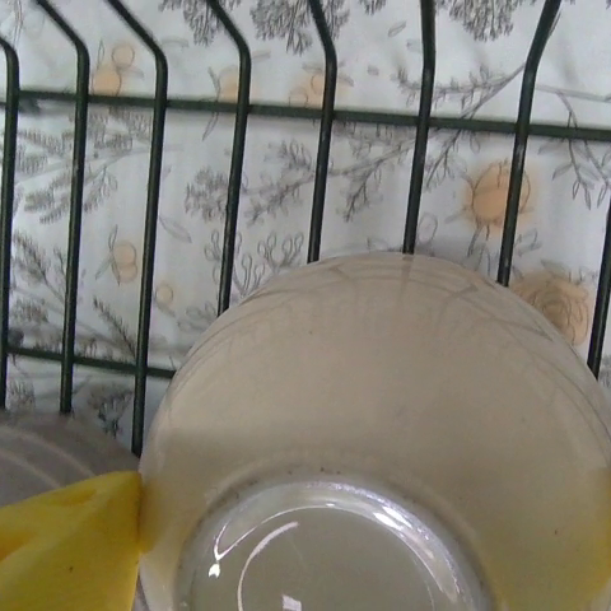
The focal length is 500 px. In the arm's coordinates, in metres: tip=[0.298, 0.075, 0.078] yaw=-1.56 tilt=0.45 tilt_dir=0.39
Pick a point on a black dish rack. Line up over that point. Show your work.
Black dish rack: pixel (19, 101)
Spot straight below the gripper: (381, 494)
Error right in the picture: about -0.141 m
Error up in the picture: about 0.110 m
Picture right, in the arm's axes = (cos(yaw), sin(yaw)) = (cos(-1.56), sin(-1.56)) = (0.011, -1.000)
Picture up, in the arm's axes = (-sin(yaw), cos(yaw)) = (1.000, 0.011)
Move = error right * picture right + error up * picture up = -0.141 * (0.011, -1.000) + 0.110 * (1.000, 0.011) = (0.108, 0.142) m
New position = tip + move = (0.298, 0.075) + (0.108, 0.142) = (0.406, 0.217) m
Distance to move = sqrt(0.108^2 + 0.142^2) = 0.178 m
Lined up to begin with (within 0.02 m)? 0.178 >= 0.02, so no
